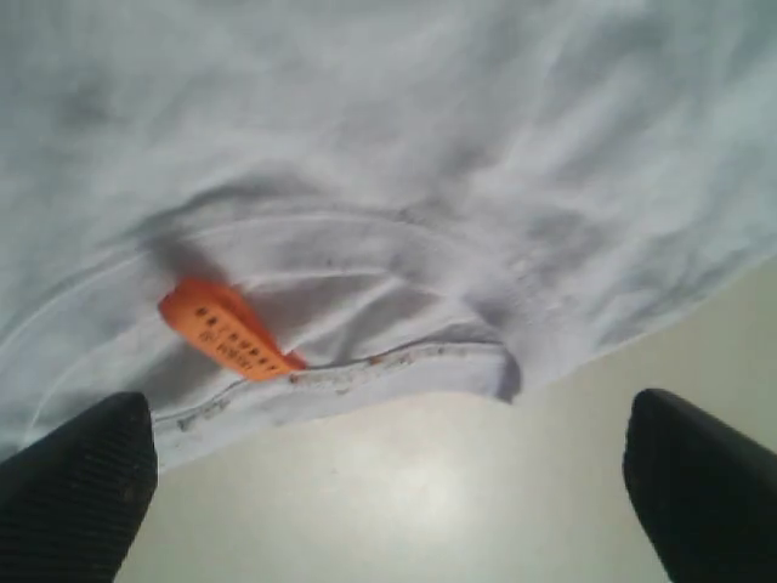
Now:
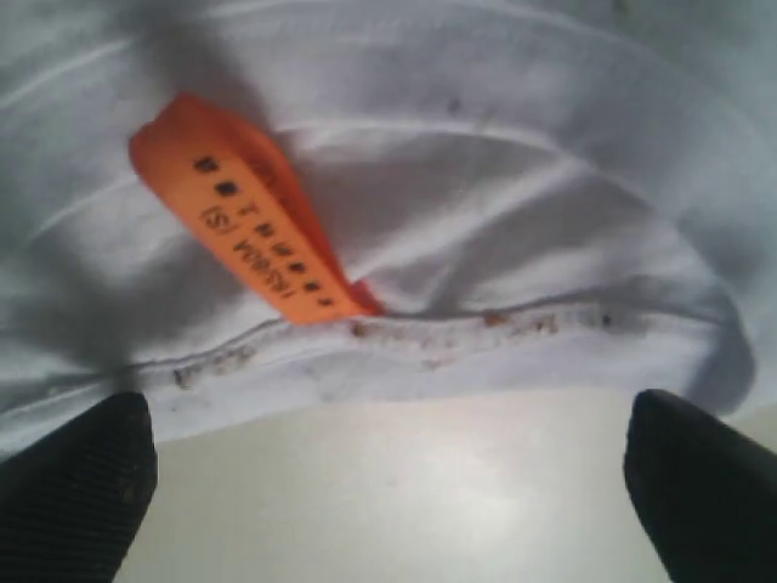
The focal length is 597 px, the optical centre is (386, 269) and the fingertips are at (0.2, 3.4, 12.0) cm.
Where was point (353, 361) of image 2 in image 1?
[292, 398]
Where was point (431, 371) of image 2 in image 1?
[342, 396]
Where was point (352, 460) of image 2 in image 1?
[304, 461]
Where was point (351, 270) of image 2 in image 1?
[284, 348]
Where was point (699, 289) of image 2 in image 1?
[485, 329]
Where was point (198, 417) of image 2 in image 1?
[194, 448]
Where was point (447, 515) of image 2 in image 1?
[375, 488]
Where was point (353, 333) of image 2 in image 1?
[290, 382]
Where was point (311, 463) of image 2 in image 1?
[275, 467]
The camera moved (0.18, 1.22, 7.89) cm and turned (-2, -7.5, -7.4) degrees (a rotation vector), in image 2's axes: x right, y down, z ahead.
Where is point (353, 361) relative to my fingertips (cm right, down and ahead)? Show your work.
Match in image 1: (292, 398)
Lens distortion: small
With the camera's turn undone = (292, 398) rotated by (2, 7.5, 7.4) degrees = (357, 367)
Parallax in y = 367 − 361 = 6 px, too small to triangulate
Depth ≈ 12.5 cm
Right of the camera = (x − centre x) × depth / focal length = (353 − 386) × 12.5 / 597 = -0.7 cm
Down from the camera = (y − centre y) × depth / focal length = (361 − 269) × 12.5 / 597 = 1.9 cm
Offset = (right, down, depth) − fingertips = (-0.7, 1.9, 12.5) − (0.2, 3.4, 12.0) = (-0.9, -1.5, 0.5) cm
Between the fingers? maybe
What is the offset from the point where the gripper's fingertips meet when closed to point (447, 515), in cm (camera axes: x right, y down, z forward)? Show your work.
Match in image 1: (375, 488)
Lens distortion: small
With the camera's turn undone = (375, 488) rotated by (2, 7.5, 7.4) degrees = (426, 467)
Parallax in y = 467 − 515 = -48 px
Pixels from centre = 467 − 269 = 198 px
Depth = (focal length × move down − pixels from centre × move ahead) / parallax = (597 × 1.22 − 198 × 7.89) / (-48) = (728.34 − 1562.22) / (-48) = -833.88 / (-48) = 17.4 cm
Right of the camera = (x − centre x) × depth / focal length = (447 − 386) × 17.4 / 597 = 1.8 cm
Down from the camera = (y − centre y) × depth / focal length = (515 − 269) × 17.4 / 597 = 7.2 cm
Offset = (right, down, depth) − fingertips = (1.8, 7.2, 17.4) − (0.2, 3.4, 12.0) = (1.6, 3.8, 5.4) cm
Between the fingers? no
